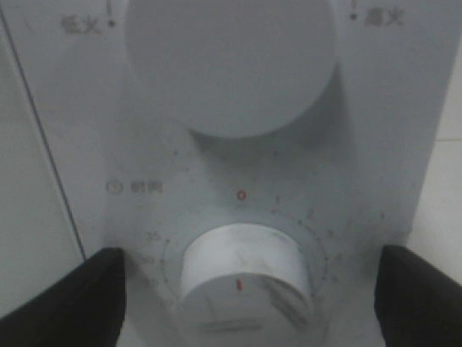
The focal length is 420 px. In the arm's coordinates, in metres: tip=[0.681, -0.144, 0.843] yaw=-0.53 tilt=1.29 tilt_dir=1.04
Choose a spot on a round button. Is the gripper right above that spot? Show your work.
Round button: pixel (231, 57)
Spot straight below the gripper: (251, 278)
Offset right in the image ≈ -0.004 m
Offset up in the image ≈ -0.008 m (measured in the arm's xy plane; from this camera angle, the point appears above the landing spot)
Image right, in the arm's axes = (cos(yaw), sin(yaw)) = (cos(-0.53), sin(-0.53)) = (0.863, -0.506)
Image up, in the arm's axes = (-sin(yaw), cos(yaw)) = (0.506, 0.863)
Move = offset right × image right + offset up × image up = -0.004 × (0.863, -0.506) + (-0.008) × (0.506, 0.863) = (-0.008, -0.005) m
Target = tip + move = (0.681, -0.144) + (-0.008, -0.005) = (0.673, -0.149) m
Length of the move = √((-0.008)² + (-0.005)²) = 0.009 m
Lined up (within 0.02 m)? 0.009 < 0.02, so yes
